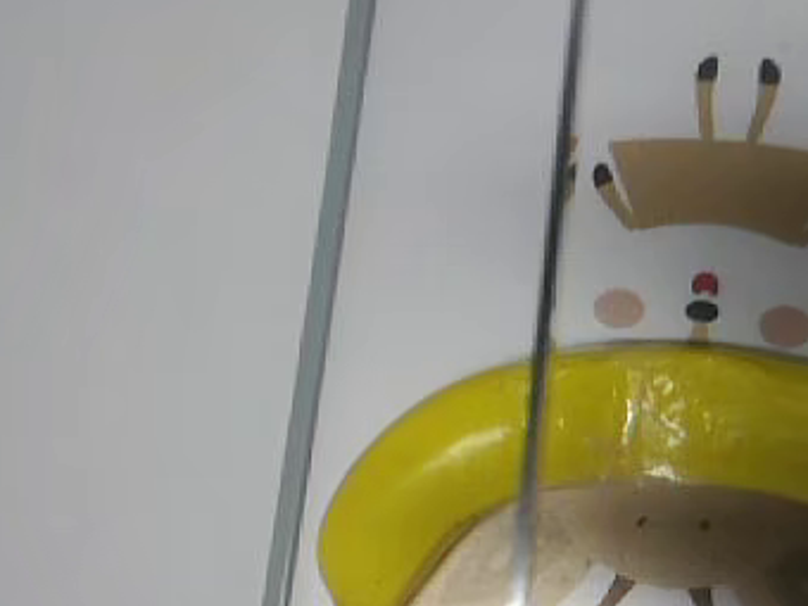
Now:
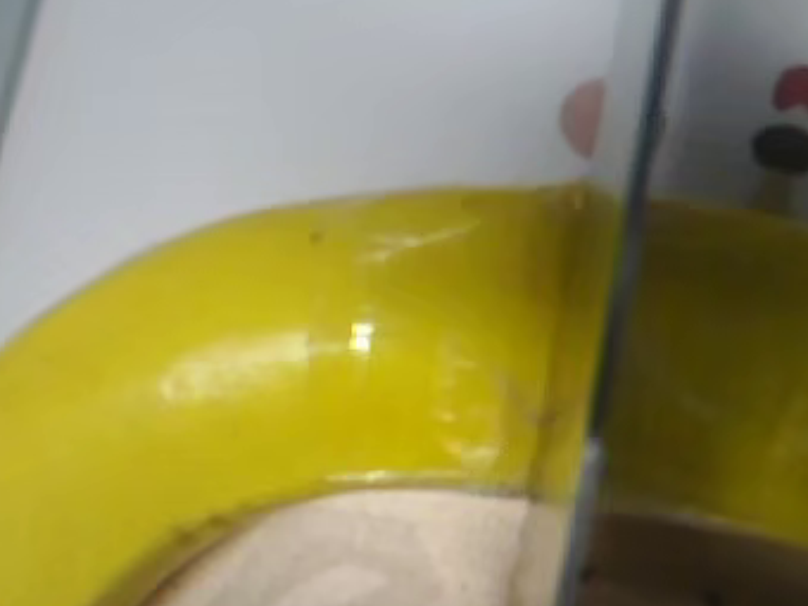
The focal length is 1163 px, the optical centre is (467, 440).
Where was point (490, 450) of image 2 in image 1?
[589, 468]
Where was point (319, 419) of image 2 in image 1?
[513, 460]
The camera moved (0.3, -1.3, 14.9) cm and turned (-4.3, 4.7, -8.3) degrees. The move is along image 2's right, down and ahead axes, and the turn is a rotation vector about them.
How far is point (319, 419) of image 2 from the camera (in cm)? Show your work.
In image 1: (513, 460)
Lens distortion: small
Corrected for the turn = (513, 460) rotated by (4.3, -4.7, 8.3) degrees = (421, 372)
Shift in x = 421 - 319 = 102 px
Pixels from centre = 421 - 467 = -46 px
Depth = (focal length * move right - pixels from centre * move ahead) / shift = (1163 * 0.3 - (-46) * 14.9) / 102 = (348.9 - (-685.4)) / 102 = 1034.3 / 102 = 10.1 cm
